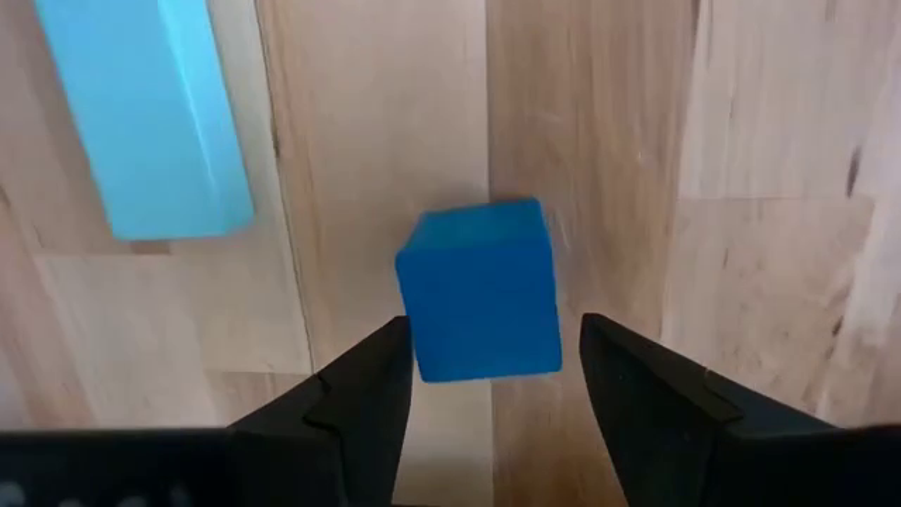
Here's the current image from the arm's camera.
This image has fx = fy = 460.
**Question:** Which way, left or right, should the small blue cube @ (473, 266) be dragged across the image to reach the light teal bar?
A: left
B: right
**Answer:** A

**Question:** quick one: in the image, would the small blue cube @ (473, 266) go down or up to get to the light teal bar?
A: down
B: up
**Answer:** B

